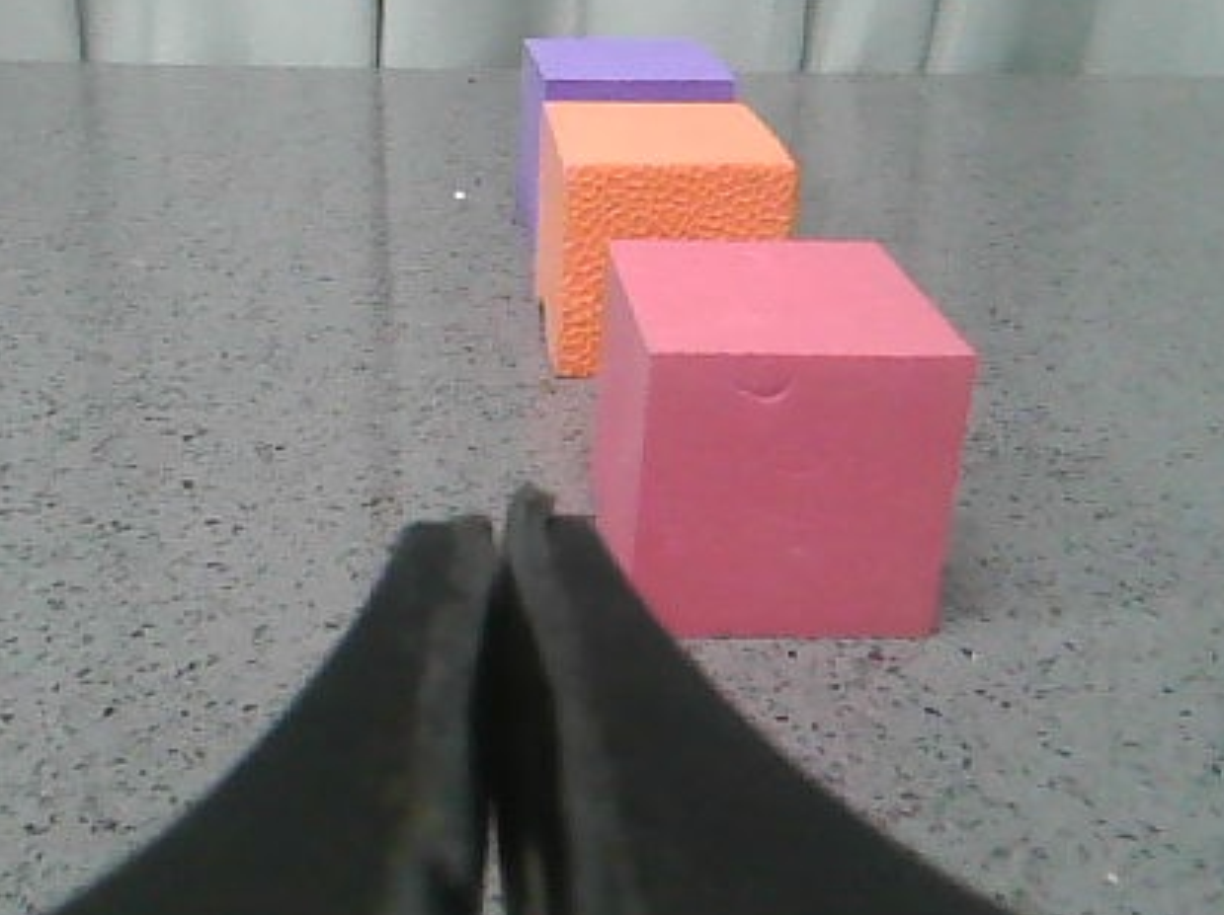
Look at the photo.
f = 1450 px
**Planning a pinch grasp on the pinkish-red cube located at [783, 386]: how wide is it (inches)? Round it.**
About 3in.

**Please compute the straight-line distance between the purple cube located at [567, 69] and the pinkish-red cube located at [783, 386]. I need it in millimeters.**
About 224mm.

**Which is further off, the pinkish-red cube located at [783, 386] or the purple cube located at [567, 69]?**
The purple cube.

